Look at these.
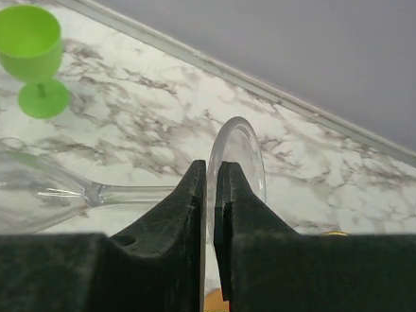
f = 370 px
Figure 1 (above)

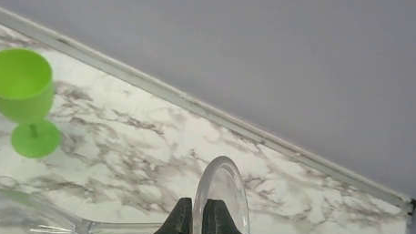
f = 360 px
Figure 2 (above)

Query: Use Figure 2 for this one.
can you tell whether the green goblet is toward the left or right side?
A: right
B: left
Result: B
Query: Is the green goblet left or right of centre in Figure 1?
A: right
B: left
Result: B
